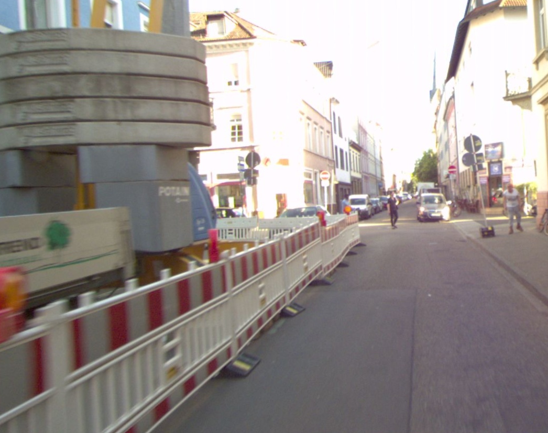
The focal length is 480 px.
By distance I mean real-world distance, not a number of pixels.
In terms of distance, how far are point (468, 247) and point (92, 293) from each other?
1188cm

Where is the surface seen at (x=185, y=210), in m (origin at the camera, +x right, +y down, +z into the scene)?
(-1.13, -0.10, 7.54)

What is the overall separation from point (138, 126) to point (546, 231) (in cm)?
1083

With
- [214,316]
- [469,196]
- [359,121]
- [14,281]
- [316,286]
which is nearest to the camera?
[14,281]

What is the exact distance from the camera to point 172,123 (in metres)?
6.82

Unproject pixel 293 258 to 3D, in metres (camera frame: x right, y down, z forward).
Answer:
(0.37, 0.62, 7.33)

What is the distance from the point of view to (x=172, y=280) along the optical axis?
26.3ft

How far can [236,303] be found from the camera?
503 cm

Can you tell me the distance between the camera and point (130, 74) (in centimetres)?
664

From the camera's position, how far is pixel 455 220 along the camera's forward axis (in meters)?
26.6

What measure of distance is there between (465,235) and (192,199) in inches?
498

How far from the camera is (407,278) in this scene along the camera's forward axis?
9.18 metres

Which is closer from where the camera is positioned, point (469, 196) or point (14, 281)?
point (14, 281)

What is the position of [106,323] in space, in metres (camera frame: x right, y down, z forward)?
(-0.88, 0.61, 3.17)

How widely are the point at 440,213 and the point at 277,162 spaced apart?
11.0m

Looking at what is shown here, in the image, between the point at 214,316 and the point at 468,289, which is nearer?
the point at 214,316

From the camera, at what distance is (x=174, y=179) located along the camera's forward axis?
23.7ft

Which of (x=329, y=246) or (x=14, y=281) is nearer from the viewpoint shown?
(x=14, y=281)

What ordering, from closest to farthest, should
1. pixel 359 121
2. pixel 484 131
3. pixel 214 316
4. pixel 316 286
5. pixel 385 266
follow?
pixel 214 316
pixel 316 286
pixel 385 266
pixel 484 131
pixel 359 121

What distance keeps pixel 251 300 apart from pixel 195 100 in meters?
2.95

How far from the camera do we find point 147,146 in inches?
265

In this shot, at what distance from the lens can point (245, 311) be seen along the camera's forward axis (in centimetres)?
535

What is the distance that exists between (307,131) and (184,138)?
93.8 ft
